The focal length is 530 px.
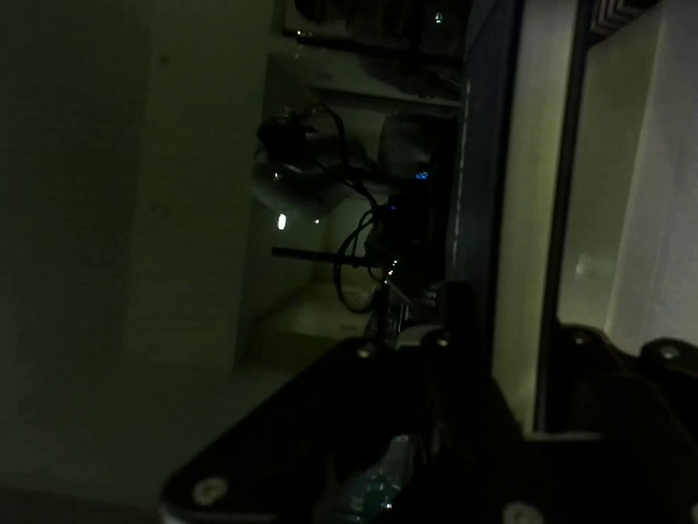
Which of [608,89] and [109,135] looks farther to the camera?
[109,135]

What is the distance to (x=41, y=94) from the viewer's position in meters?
3.343

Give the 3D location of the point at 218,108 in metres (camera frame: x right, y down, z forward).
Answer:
(-0.992, -1.180, 4.195)

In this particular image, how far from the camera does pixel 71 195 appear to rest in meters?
3.662

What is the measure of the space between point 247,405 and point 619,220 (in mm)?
3927

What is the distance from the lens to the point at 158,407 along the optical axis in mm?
3691

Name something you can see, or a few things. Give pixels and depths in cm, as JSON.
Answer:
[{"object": "book", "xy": [534, 183], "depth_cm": 12.3}]

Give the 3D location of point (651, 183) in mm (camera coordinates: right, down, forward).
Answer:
(131, -34, 221)

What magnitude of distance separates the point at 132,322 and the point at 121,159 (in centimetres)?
124.5

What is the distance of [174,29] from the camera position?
164.89 inches

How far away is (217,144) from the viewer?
421.0cm

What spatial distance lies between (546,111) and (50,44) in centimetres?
393.8

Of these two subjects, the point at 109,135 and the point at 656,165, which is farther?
the point at 109,135

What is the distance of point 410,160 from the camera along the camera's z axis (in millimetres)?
1490

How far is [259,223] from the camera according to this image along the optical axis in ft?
14.264

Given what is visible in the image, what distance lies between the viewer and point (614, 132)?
253 mm

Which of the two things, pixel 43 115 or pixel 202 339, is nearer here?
pixel 43 115

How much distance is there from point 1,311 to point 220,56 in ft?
7.570
